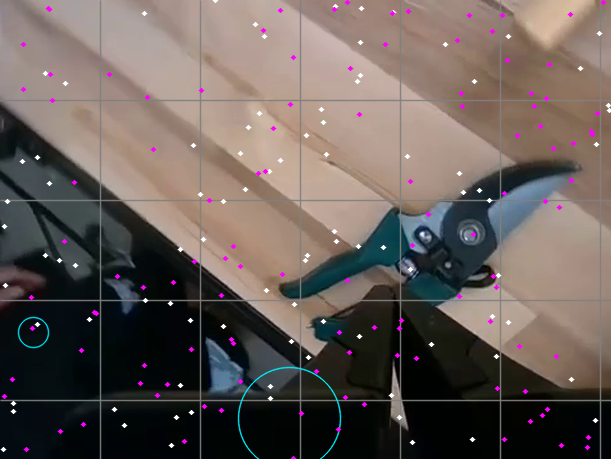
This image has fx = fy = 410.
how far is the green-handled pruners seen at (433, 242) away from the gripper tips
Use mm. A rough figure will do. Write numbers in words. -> eighty-nine millimetres
